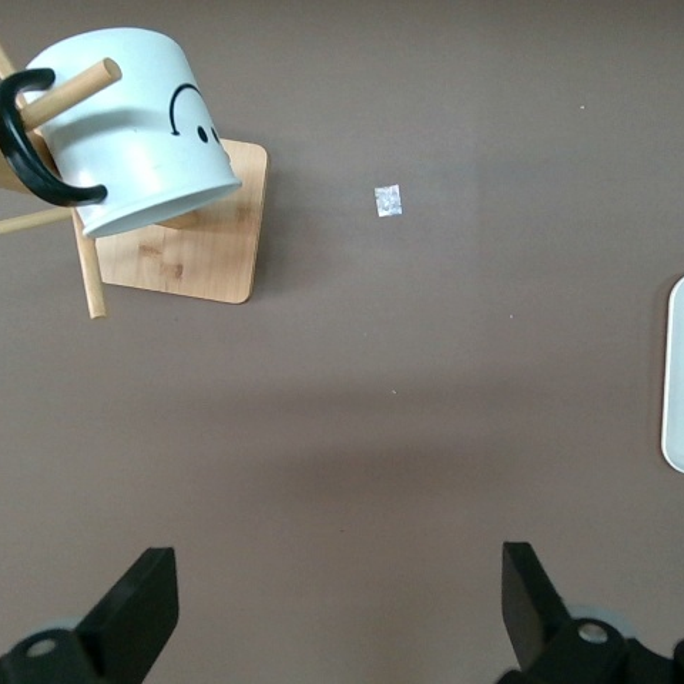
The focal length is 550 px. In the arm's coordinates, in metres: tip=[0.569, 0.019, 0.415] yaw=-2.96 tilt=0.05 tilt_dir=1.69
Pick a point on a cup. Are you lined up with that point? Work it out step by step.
Cup: pixel (140, 157)
Where the gripper would land: (369, 350)
Offset right in the picture ~ -0.110 m
Offset up in the picture ~ 0.143 m
Picture right, in the arm's axes = (cos(yaw), sin(yaw)) = (cos(-2.96), sin(-2.96)) = (-0.984, -0.181)
Picture up, in the arm's axes = (-sin(yaw), cos(yaw)) = (0.181, -0.984)
Move = offset right * picture right + offset up * picture up = -0.110 * (-0.984, -0.181) + 0.143 * (0.181, -0.984) = (0.134, -0.121) m
Target = tip + move = (0.569, 0.019) + (0.134, -0.121) = (0.703, -0.102) m
Distance to move = sqrt(0.134**2 + (-0.121)**2) = 0.181 m
Lined up (within 0.02 m)? 0.181 >= 0.02, so no
